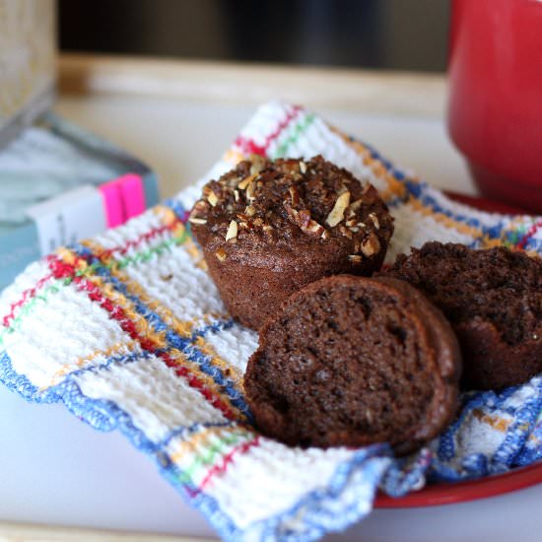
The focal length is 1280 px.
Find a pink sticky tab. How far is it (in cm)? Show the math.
Position in the image: (123, 198)
Edges: (110, 227), (134, 173)
Size in the image = sqrt((134 - 110)^2 + (227 - 173)^2) = 59 px
Real size: about 2.5 cm
Distance from the camera = focal length * real size / size in the image = 1280 * 2.5 / 59 = 54.2 cm
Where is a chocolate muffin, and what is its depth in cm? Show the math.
Position in the image: (355, 368)
Edges: (244, 375), (459, 358)
Size in the image = sqrt((459 - 244)^2 + (375 - 358)^2) = 216 px
Real size: about 6.8 cm
Distance from the camera = focal length * real size / size in the image = 1280 * 6.8 / 216 = 40.3 cm
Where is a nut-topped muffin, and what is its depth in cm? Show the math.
Position in the image: (287, 231)
Edges: (202, 248), (385, 207)
Size in the image = sqrt((385 - 202)^2 + (248 - 207)^2) = 188 px
Real size: about 6.7 cm
Distance from the camera = focal length * real size / size in the image = 1280 * 6.7 / 188 = 45.6 cm
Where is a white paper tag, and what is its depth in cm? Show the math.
Position in the image: (68, 218)
Edges: (37, 233), (102, 202)
Size in the image = sqrt((102 - 37)^2 + (233 - 202)^2) = 72 px
Real size: about 3.0 cm
Distance from the camera = focal length * real size / size in the image = 1280 * 3.0 / 72 = 53.3 cm
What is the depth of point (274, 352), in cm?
42.1
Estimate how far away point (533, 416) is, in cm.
41.3
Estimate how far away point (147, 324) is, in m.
0.45
